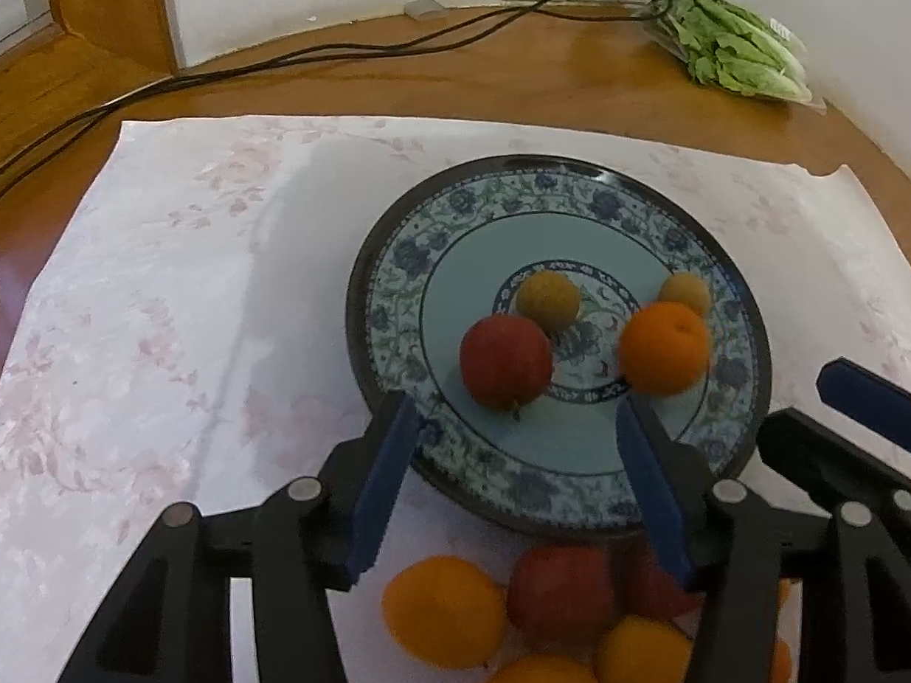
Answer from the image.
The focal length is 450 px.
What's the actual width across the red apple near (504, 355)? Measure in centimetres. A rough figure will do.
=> 3 cm
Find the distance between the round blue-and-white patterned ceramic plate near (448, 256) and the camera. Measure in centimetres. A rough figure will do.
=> 19 cm
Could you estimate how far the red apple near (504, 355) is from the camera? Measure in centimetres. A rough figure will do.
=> 14 cm
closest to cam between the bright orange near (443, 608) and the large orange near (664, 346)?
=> The bright orange
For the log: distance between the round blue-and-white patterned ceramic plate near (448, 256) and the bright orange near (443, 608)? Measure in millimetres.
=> 135 mm
